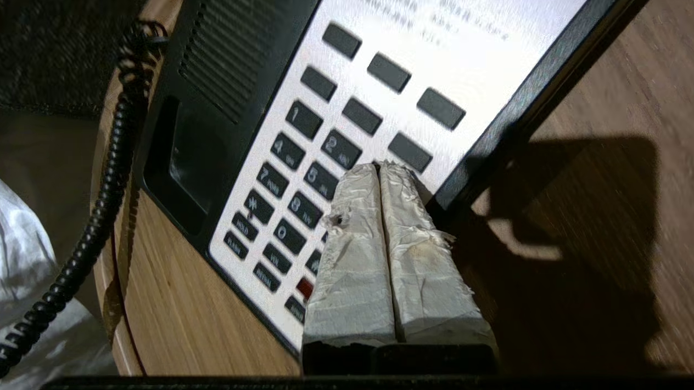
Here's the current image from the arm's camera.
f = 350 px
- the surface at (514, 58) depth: 0.111 m
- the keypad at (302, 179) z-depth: 0.156 m
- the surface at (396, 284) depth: 0.083 m
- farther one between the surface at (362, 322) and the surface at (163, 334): the surface at (163, 334)
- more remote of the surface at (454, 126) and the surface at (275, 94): the surface at (275, 94)
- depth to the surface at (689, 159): 0.123 m
